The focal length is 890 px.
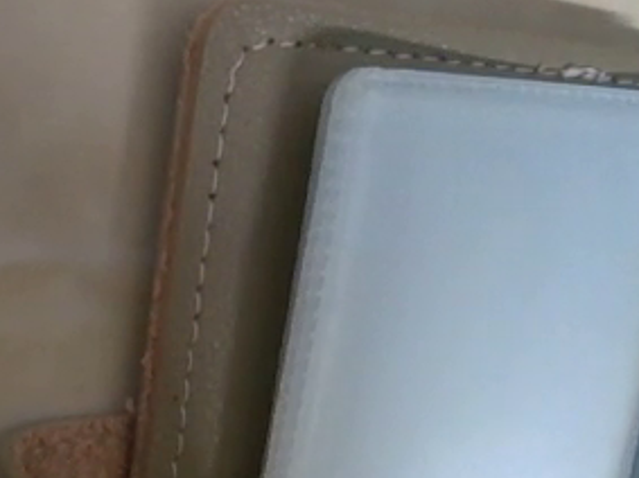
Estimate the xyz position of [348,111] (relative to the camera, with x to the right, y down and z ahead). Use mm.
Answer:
(2, -12, 86)

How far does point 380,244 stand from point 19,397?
39 mm

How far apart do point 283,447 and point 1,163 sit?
0.040 m

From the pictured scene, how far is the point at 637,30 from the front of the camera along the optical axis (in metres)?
0.115

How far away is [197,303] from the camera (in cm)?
8.6

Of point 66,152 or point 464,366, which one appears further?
point 464,366

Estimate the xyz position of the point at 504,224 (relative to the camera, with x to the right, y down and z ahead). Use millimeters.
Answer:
(19, -1, 99)

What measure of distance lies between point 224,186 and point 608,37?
5.3 cm

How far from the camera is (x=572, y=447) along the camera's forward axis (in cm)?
11.3

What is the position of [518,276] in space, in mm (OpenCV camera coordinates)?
(21, 4, 102)

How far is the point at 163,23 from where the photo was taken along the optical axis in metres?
0.081

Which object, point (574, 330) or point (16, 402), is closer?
point (16, 402)

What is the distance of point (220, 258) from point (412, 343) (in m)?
0.024

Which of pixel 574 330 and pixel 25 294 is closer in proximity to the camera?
pixel 25 294

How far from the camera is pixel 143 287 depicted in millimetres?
86

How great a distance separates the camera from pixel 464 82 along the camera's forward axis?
9.2 cm

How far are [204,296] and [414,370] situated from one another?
1.01 inches

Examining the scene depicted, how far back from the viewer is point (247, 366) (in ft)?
0.290

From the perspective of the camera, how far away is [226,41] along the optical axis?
82 millimetres

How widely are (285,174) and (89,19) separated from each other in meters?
0.024

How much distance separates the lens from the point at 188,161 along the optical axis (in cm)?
8.3
